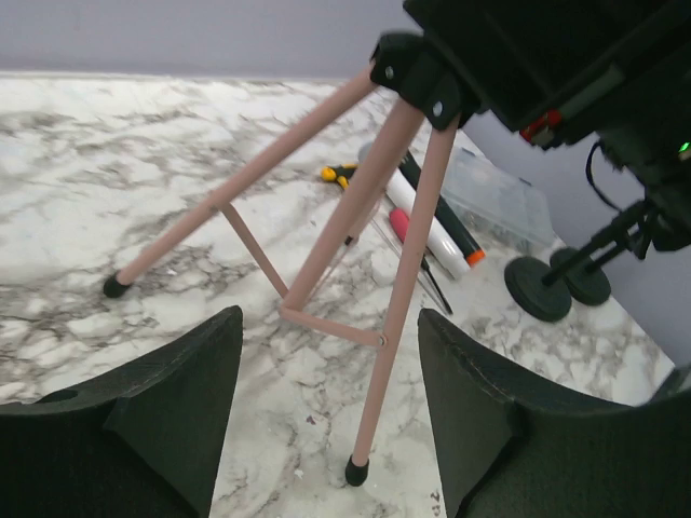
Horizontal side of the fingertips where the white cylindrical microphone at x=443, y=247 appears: right
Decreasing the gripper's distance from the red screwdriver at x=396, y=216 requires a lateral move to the right.
